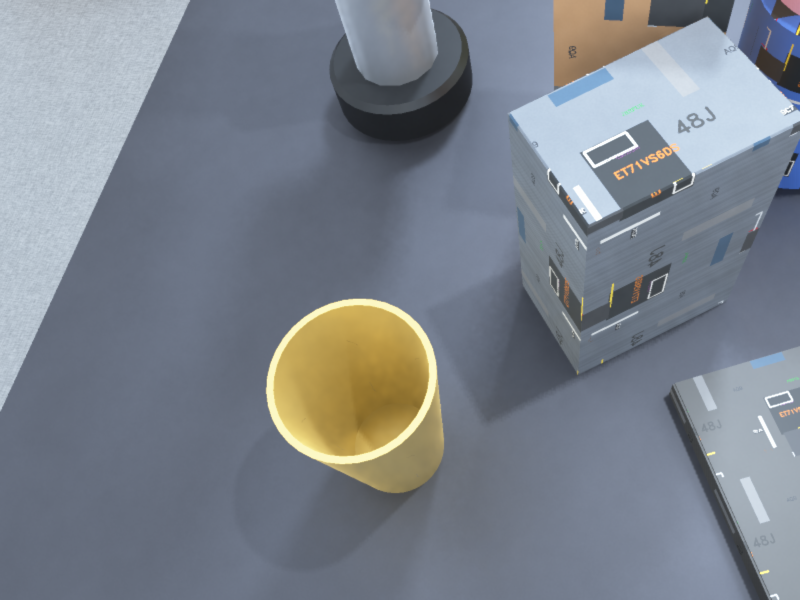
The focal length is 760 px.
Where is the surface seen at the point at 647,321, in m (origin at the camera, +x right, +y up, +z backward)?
(0.127, -0.011, -0.391)

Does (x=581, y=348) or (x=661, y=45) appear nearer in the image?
(x=661, y=45)

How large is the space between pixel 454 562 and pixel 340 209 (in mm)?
230

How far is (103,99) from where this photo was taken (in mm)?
1806

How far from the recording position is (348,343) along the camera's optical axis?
1.193 ft

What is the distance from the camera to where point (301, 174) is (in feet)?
1.679

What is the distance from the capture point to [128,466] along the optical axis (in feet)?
1.447

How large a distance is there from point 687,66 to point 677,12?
31mm

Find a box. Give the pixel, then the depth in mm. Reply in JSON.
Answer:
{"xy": [646, 189], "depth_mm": 281}

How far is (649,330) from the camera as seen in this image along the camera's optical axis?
1.325 feet

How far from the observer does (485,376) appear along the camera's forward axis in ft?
1.395

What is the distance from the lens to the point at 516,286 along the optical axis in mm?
446

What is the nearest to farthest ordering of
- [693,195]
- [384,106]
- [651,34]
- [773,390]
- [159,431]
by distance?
[693,195] < [651,34] < [773,390] < [159,431] < [384,106]

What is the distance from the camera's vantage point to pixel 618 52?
1.129 feet

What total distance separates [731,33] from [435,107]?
7.94 inches

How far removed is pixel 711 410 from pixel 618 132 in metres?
0.163

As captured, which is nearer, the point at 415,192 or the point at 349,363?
the point at 349,363

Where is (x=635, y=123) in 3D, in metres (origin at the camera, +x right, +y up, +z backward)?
(0.091, 0.068, -0.294)
